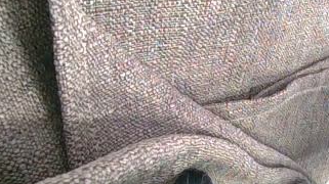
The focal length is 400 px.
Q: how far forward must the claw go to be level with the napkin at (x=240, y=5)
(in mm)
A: 35 mm.
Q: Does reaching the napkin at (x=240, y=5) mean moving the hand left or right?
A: Right.
